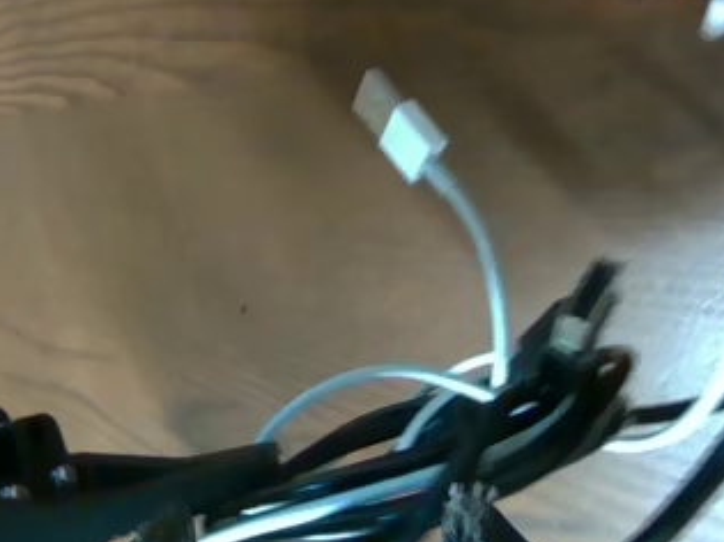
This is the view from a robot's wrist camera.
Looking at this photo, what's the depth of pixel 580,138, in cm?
Pixel 580,138 sits about 24.1 centimetres away.
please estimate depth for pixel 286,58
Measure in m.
Maybe 0.318 metres.
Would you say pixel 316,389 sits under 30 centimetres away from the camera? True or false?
false
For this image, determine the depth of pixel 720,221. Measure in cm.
22.0 centimetres from the camera.
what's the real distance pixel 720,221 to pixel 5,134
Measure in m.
It comes to 0.494 metres.
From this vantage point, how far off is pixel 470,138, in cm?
I'd say 26.8 centimetres.
